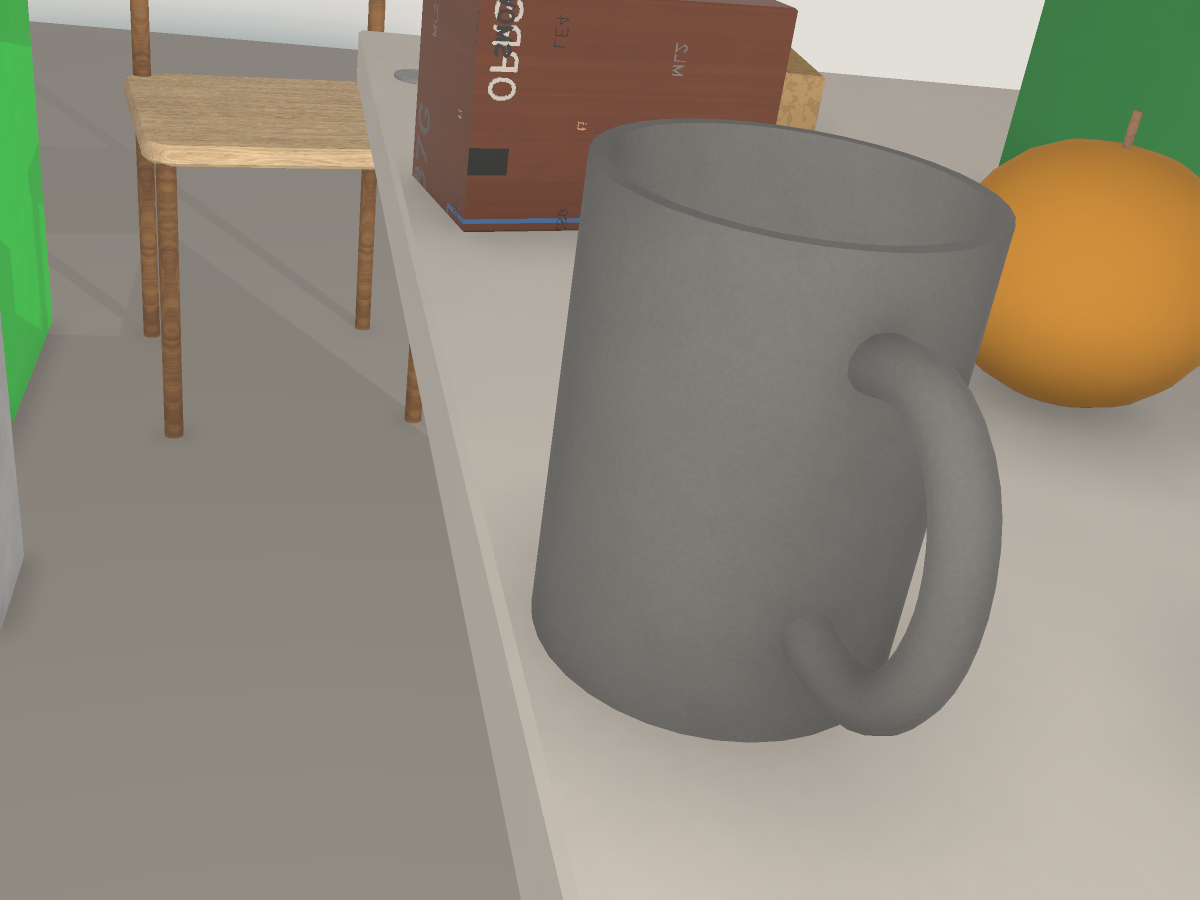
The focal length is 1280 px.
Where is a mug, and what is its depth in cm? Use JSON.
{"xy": [771, 432], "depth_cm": 19.5}
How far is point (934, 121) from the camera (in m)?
0.701
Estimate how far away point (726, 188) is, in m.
0.245
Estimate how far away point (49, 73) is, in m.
3.737
